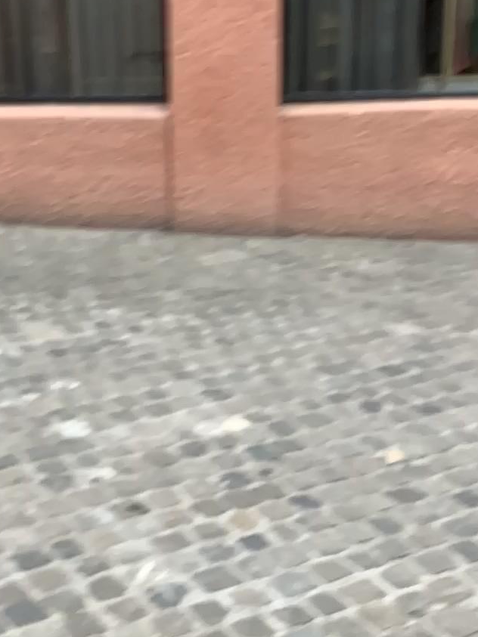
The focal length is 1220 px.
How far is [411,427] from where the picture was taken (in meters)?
3.55

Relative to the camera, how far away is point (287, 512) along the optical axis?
10.1 ft

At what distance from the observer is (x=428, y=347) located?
4.16 m

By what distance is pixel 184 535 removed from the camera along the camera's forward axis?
2.94 metres

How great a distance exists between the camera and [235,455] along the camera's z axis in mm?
3351

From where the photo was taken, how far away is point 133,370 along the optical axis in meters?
3.90

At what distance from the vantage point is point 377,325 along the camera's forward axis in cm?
437

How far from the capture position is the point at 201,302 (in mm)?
4580
